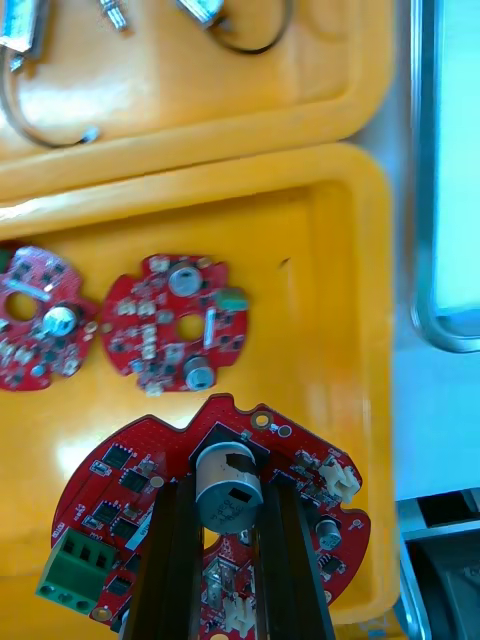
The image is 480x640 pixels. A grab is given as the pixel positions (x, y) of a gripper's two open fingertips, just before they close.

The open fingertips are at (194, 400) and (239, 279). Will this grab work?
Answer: Yes

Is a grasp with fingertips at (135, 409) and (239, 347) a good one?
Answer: Yes

